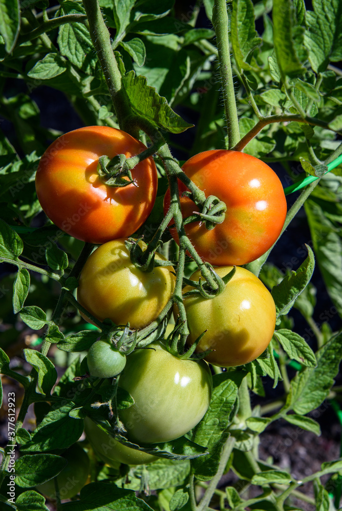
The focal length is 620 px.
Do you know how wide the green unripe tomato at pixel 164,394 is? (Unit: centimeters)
About 5.5 cm

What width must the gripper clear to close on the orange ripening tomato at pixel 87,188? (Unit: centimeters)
About 7.2 cm

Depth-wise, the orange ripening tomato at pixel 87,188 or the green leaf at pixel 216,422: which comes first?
The orange ripening tomato

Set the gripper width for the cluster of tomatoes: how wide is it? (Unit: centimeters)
About 12.1 cm

